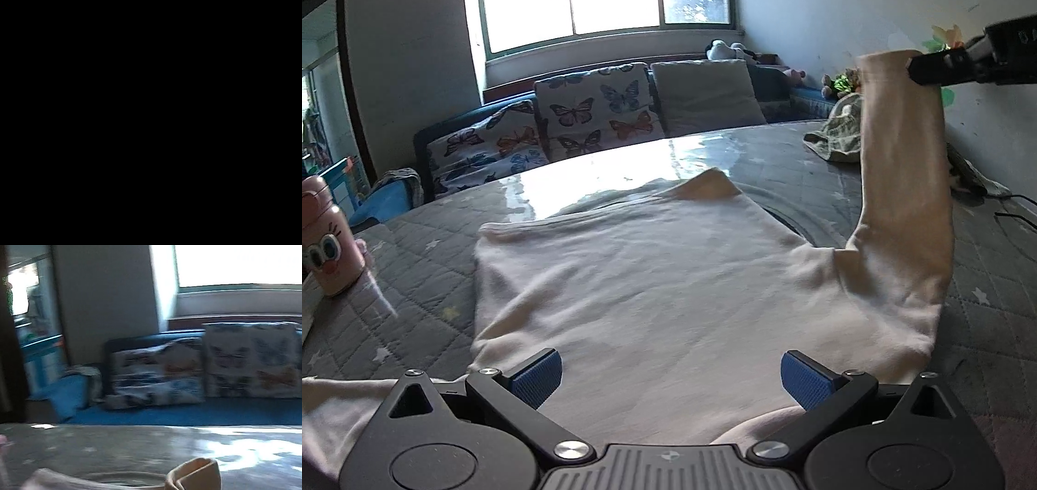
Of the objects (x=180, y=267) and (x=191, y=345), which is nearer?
(x=191, y=345)

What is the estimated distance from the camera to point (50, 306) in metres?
4.267

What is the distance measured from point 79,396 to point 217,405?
2.727ft

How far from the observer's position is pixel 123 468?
50.2 cm

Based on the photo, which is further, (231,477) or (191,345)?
(191,345)

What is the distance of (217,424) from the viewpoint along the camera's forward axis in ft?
4.549

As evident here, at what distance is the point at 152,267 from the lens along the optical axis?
6.751 feet

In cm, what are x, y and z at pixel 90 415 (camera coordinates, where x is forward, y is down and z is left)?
(168.8, 27.2, 35.5)

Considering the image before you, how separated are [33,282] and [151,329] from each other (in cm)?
284.4

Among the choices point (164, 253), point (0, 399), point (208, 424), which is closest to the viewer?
point (208, 424)

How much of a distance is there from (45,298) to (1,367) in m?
1.892

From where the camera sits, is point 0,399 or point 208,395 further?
point 0,399

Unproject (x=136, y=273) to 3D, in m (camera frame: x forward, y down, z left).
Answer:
(2.094, -0.704, 0.111)

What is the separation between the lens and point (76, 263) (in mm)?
2190

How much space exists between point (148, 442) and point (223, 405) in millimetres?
1119

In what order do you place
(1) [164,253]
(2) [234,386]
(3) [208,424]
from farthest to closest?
(1) [164,253] → (2) [234,386] → (3) [208,424]

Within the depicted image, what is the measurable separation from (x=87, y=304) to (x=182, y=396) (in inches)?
43.28

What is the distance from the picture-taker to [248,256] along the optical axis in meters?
2.527

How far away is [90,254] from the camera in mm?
2141

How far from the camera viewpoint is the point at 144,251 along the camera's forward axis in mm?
2035

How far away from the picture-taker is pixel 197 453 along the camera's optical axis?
1.710ft

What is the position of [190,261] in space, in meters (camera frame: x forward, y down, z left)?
(2.697, -1.039, -0.355)

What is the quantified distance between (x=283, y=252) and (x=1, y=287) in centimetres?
267.4
